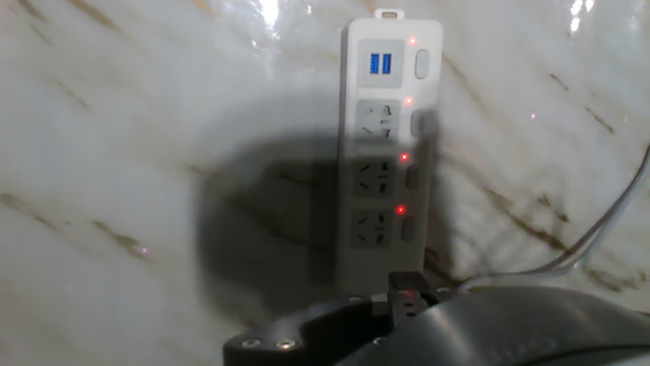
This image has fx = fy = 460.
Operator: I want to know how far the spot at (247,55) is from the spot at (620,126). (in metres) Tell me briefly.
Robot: ~0.321 metres
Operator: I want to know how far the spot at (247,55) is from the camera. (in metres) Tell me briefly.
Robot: It's 0.350 metres away.
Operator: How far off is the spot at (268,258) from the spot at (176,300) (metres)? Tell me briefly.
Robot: My estimate is 0.085 metres.
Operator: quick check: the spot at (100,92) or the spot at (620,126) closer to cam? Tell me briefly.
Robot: The spot at (100,92) is closer to the camera.
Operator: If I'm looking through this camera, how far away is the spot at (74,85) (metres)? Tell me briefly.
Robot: It's about 0.341 metres away.
